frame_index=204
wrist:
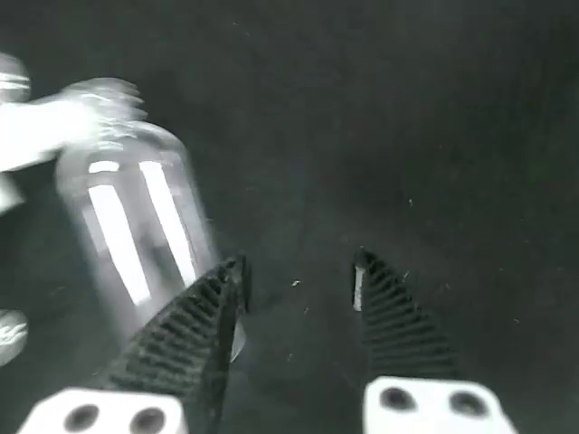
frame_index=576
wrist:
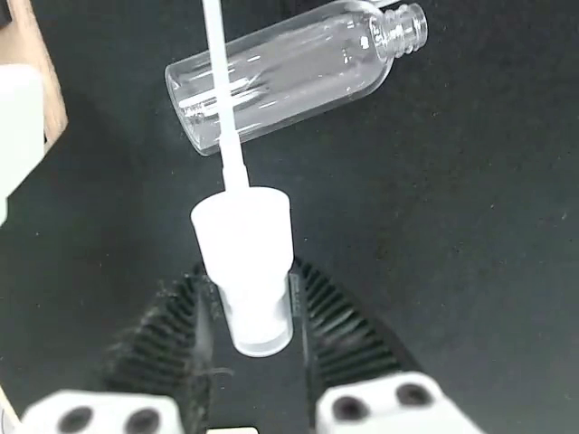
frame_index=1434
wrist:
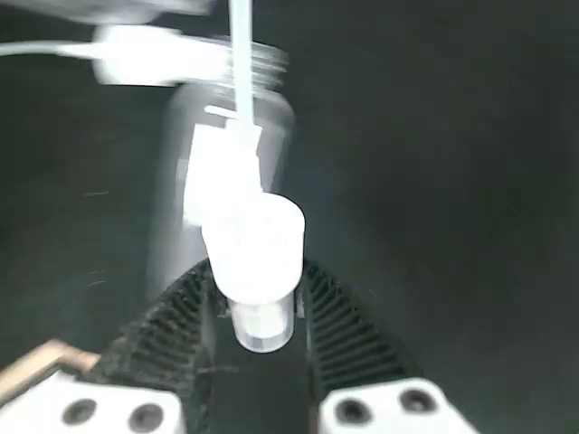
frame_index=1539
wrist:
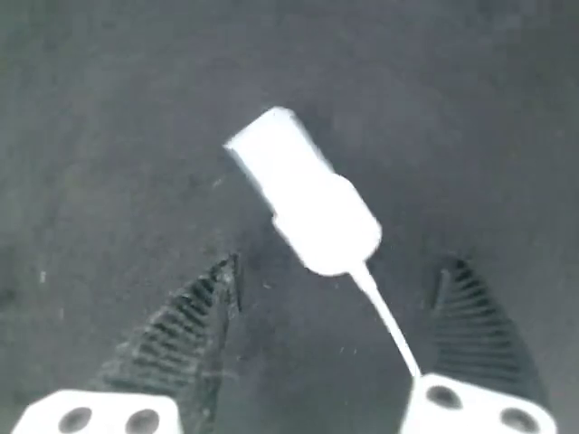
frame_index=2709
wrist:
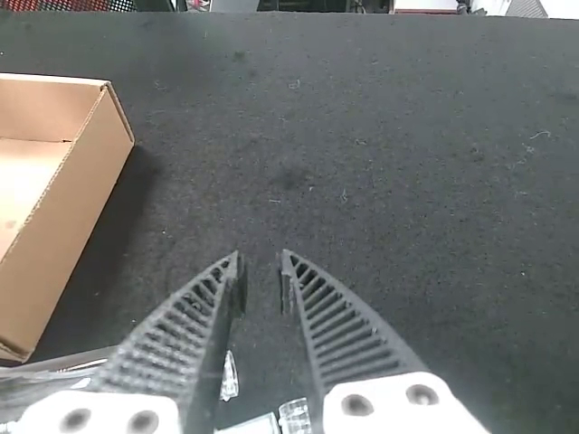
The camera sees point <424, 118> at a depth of 11.4in.
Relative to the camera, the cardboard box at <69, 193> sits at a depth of 8.5in.
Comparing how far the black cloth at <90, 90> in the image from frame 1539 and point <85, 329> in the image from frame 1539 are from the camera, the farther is point <85, 329> in the image from frame 1539.
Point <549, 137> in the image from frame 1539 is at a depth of 4.9in.
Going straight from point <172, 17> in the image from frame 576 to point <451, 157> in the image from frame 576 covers 6.6in.
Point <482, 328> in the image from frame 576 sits 12.7in from the camera.
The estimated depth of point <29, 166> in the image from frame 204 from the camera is 6.8in.
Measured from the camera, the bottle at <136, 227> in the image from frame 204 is 7.0in away.
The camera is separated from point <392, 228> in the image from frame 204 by 7.4in.
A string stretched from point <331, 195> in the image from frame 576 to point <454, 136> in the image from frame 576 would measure 3.0in.
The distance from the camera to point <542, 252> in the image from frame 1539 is 5.4in.
